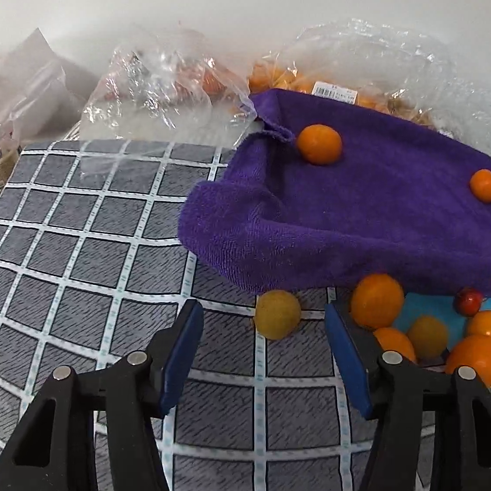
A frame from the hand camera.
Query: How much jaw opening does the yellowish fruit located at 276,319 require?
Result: 23 mm
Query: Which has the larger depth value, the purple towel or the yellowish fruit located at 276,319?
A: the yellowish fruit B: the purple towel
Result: B
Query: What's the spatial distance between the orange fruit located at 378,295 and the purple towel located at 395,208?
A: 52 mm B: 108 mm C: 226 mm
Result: B
